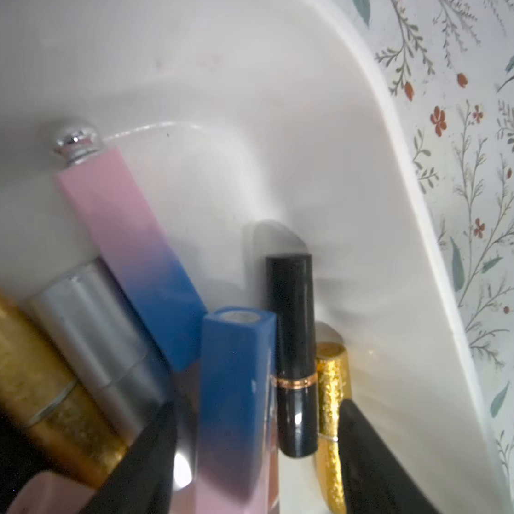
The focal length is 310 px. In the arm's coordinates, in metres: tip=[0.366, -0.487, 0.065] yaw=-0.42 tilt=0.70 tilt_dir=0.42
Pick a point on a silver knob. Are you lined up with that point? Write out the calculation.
Silver knob: pixel (75, 138)
Where the gripper would land if lowered vertically: (254, 416)
Offset right in the image: about -0.049 m
Offset up in the image: about 0.077 m
Image right, in the arm's axes = (cos(yaw), sin(yaw)) = (cos(-0.42), sin(-0.42)) = (0.913, -0.408)
Image up, in the arm's axes = (-sin(yaw), cos(yaw)) = (0.408, 0.913)
Move = offset right * image right + offset up * image up = -0.049 * (0.913, -0.408) + 0.077 * (0.408, 0.913) = (-0.013, 0.090) m
Target = tip + move = (0.366, -0.487) + (-0.013, 0.090) = (0.353, -0.397) m
Distance to move = sqrt((-0.013)^2 + 0.090^2) = 0.091 m
Lined up (within 0.02 m)? 0.091 >= 0.02, so no
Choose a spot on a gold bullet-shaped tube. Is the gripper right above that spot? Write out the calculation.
Gold bullet-shaped tube: pixel (4, 347)
Where the gripper would land if lowered vertically: (254, 416)
Offset right in the image: about -0.065 m
Offset up in the image: about 0.025 m
Image right, in the arm's axes = (cos(yaw), sin(yaw)) = (cos(-0.42), sin(-0.42)) = (0.913, -0.408)
Image up, in the arm's axes = (-sin(yaw), cos(yaw)) = (0.408, 0.913)
Move = offset right * image right + offset up * image up = -0.065 * (0.913, -0.408) + 0.025 * (0.408, 0.913) = (-0.049, 0.049) m
Target = tip + move = (0.366, -0.487) + (-0.049, 0.049) = (0.317, -0.438) m
Distance to move = sqrt((-0.049)^2 + 0.049^2) = 0.069 m
Lined up (within 0.02 m)? 0.069 >= 0.02, so no
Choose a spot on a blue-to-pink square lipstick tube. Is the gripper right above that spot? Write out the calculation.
Blue-to-pink square lipstick tube: pixel (233, 376)
Where the gripper would land if lowered vertically: (254, 416)
Offset right in the image: about -0.009 m
Offset up in the image: about 0.016 m
Image right, in the arm's axes = (cos(yaw), sin(yaw)) = (cos(-0.42), sin(-0.42)) = (0.913, -0.408)
Image up, in the arm's axes = (-sin(yaw), cos(yaw)) = (0.408, 0.913)
Move = offset right * image right + offset up * image up = -0.009 * (0.913, -0.408) + 0.016 * (0.408, 0.913) = (-0.002, 0.018) m
Target = tip + move = (0.366, -0.487) + (-0.002, 0.018) = (0.364, -0.469) m
Distance to move = sqrt((-0.002)^2 + 0.018^2) = 0.018 m
Lined up (within 0.02 m)? 0.018 < 0.02, so yes
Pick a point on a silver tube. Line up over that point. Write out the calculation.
Silver tube: pixel (100, 338)
Where the gripper would land if lowered vertically: (254, 416)
Offset right in the image: about -0.041 m
Offset up in the image: about 0.024 m
Image right, in the arm's axes = (cos(yaw), sin(yaw)) = (cos(-0.42), sin(-0.42)) = (0.913, -0.408)
Image up, in the arm's axes = (-sin(yaw), cos(yaw)) = (0.408, 0.913)
Move = offset right * image right + offset up * image up = -0.041 * (0.913, -0.408) + 0.024 * (0.408, 0.913) = (-0.028, 0.039) m
Target = tip + move = (0.366, -0.487) + (-0.028, 0.039) = (0.338, -0.448) m
Distance to move = sqrt((-0.028)^2 + 0.039^2) = 0.048 m
Lined up already (within 0.02 m)? 0.048 >= 0.02, so no
